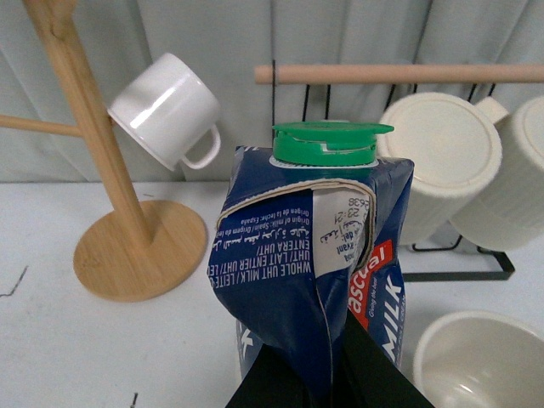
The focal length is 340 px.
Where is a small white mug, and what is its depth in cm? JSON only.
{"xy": [166, 111], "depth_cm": 25.0}
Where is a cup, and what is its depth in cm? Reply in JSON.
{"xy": [480, 366], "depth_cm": 22.7}
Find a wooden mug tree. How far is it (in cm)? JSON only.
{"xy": [111, 170], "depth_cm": 26.8}
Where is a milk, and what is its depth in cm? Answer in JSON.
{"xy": [314, 256], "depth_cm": 6.6}
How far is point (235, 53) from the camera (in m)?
0.291
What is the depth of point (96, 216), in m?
0.384
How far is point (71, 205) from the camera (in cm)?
39.7
